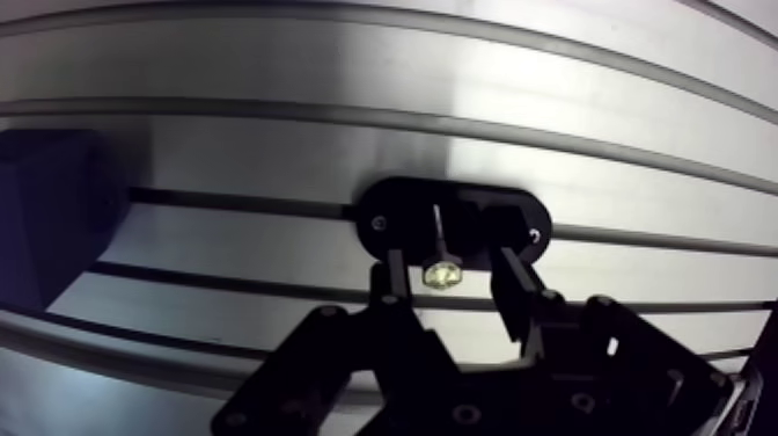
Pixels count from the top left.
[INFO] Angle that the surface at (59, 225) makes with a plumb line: 2 deg
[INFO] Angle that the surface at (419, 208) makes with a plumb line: 55 deg
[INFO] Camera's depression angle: 68 deg
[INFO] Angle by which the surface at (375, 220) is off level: 17 deg
